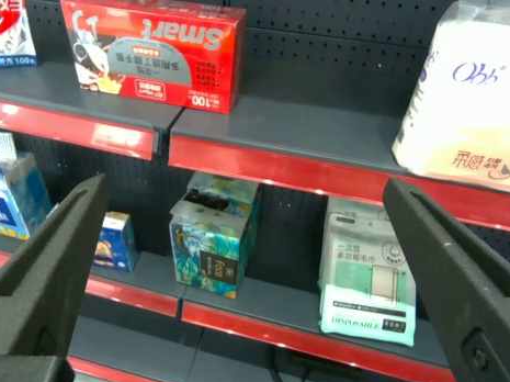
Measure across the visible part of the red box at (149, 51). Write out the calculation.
Actual size: about 22.7 cm
Endpoints: (71, 43), (239, 61)
Size in pixels = sqrt((239 - 71)^2 + (61 - 43)^2) = 169 px
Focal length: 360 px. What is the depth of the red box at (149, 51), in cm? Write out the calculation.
Depth = focal length * actual size / size in pixels = 360 * 22.7 / 169 = 48.4 cm
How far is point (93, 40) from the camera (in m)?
0.472
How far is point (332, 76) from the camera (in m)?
0.597
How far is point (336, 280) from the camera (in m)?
0.676
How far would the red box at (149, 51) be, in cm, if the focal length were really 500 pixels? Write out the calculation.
Depth = focal length * actual size / size in pixels = 500 * 22.7 / 169 = 67.2 cm
